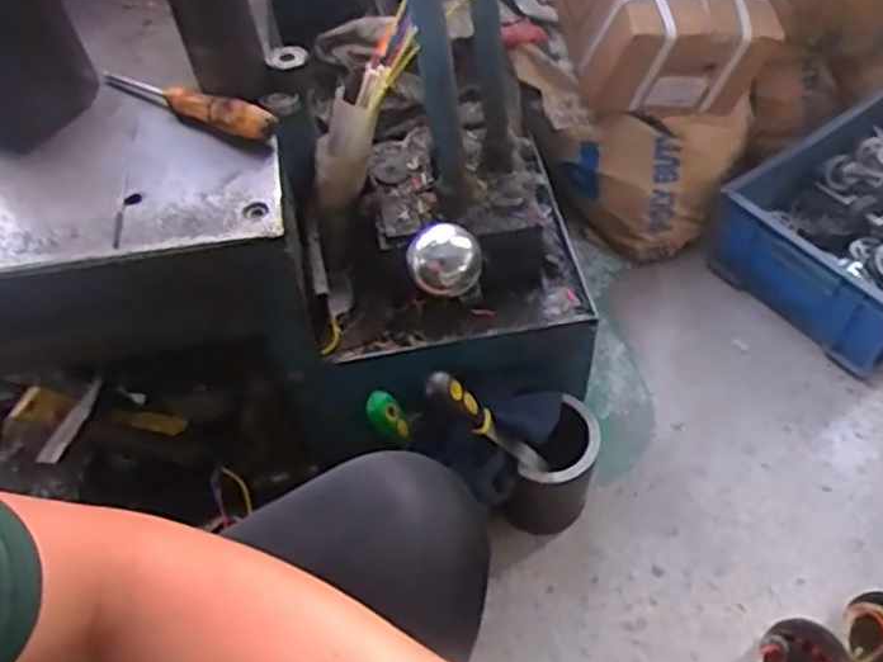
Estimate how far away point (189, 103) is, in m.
0.665
